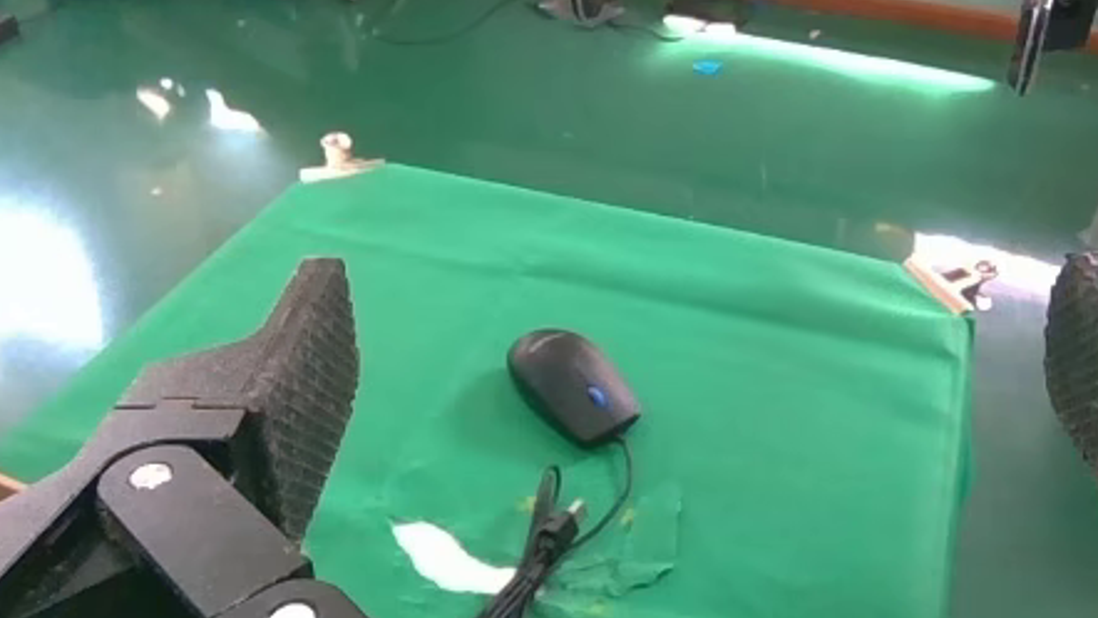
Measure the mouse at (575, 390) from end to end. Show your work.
Physical size ≈ 9.5 cm
Opposite edges: (527, 332), (614, 437)
Size in the image = sqrt((614 - 527)^2 + (437 - 332)^2) = 136 px
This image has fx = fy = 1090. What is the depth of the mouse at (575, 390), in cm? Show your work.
Depth = focal length * physical size / size in the image = 1090 * 9.5 / 136 = 76.1 cm
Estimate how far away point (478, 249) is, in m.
0.878
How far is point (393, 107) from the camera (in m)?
2.724
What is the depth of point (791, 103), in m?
2.762
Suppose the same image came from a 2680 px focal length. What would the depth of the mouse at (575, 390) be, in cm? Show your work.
Depth = focal length * physical size / size in the image = 2680 * 9.5 / 136 = 187.2 cm
